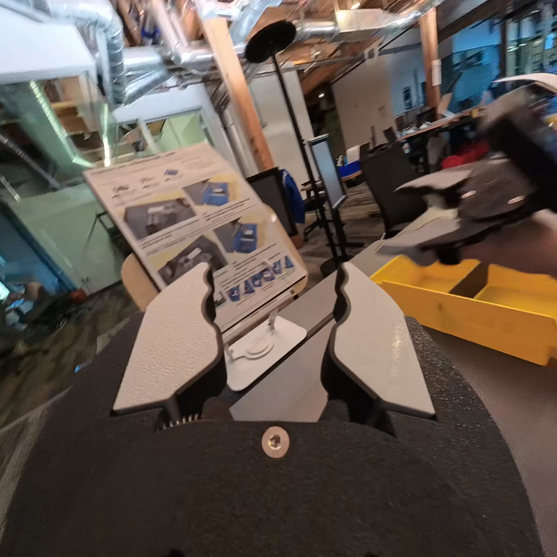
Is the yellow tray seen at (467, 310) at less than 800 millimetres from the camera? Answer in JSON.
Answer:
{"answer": true}
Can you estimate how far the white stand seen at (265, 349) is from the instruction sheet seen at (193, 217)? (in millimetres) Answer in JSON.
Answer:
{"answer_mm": 349}
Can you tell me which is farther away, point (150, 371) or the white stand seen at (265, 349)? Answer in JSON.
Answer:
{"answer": "white stand seen at (265, 349)"}
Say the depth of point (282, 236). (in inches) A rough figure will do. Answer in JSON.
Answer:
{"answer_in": 22}
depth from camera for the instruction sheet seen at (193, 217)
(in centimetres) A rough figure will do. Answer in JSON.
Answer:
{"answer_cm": 48}
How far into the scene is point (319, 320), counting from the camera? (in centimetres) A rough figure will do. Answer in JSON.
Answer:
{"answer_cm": 62}
